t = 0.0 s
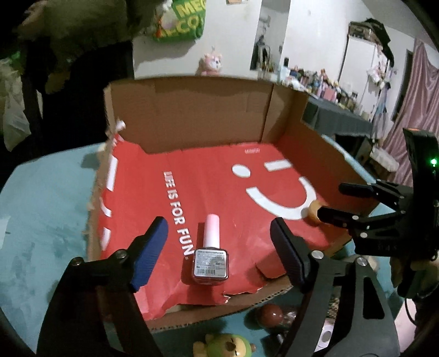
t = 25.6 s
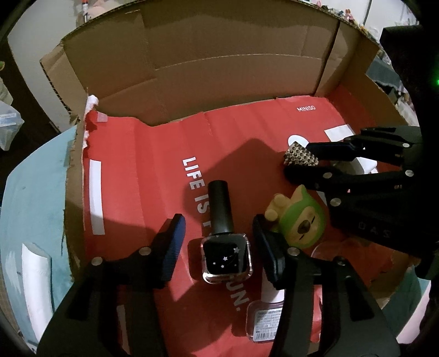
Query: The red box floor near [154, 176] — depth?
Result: 0.144 meters
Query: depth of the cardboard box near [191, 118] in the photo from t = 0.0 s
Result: 0.273 meters
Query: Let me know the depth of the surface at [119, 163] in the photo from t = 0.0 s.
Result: 0.207 meters
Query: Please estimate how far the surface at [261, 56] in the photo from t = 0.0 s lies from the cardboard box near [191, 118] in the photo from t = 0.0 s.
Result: 1.280 meters
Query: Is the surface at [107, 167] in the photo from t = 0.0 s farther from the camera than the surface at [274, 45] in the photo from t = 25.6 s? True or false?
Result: true
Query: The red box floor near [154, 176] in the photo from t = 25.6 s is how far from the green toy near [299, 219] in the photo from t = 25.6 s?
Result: 0.122 meters
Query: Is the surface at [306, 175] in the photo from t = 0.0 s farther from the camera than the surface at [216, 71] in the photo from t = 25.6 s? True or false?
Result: true
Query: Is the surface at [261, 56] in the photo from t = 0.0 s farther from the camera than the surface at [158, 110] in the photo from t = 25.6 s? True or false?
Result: true
